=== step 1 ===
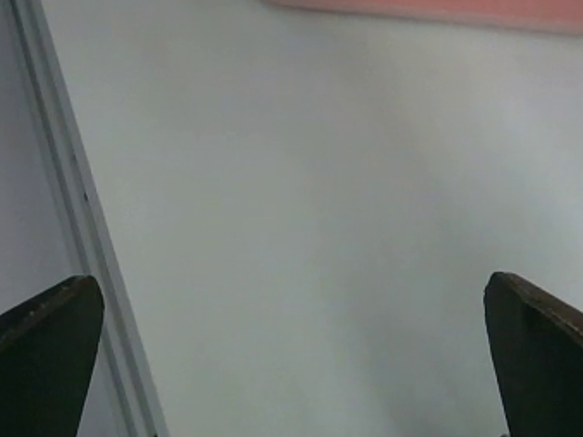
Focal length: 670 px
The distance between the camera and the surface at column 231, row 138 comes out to 55.2 cm.
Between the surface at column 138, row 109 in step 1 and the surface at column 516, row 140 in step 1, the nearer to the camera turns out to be the surface at column 516, row 140 in step 1.
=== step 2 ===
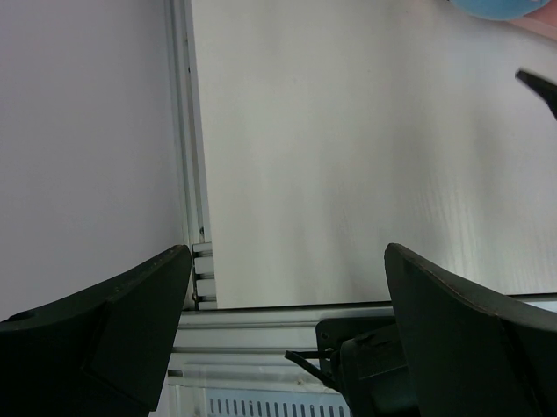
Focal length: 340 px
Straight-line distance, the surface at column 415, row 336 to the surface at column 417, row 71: 32.1 cm.
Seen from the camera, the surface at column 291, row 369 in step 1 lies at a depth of 48.9 cm.
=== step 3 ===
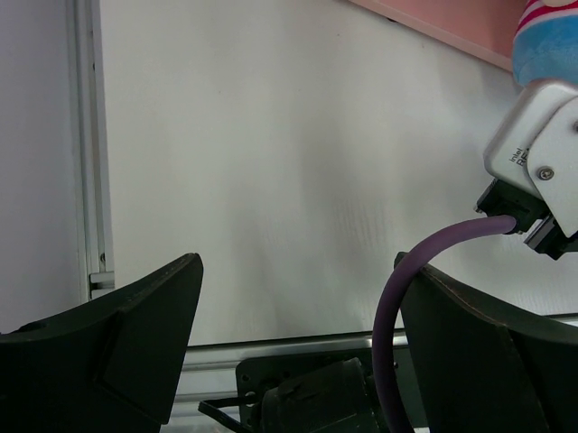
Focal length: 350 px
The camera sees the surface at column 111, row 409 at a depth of 8.0 cm.
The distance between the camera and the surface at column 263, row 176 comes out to 36.0 cm.
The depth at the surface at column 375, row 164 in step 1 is 49.4 cm.
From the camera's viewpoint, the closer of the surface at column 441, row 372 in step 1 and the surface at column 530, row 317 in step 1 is the surface at column 530, row 317 in step 1.
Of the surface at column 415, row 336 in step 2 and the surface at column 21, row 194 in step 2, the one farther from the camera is the surface at column 21, row 194 in step 2.
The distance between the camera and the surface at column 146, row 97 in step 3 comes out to 38.9 cm.
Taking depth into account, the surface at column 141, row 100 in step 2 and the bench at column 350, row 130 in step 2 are 28.8 cm apart.
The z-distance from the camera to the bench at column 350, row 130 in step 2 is 37.8 cm.
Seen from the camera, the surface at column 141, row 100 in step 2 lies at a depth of 46.9 cm.
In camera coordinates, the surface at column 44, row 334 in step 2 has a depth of 6.2 cm.
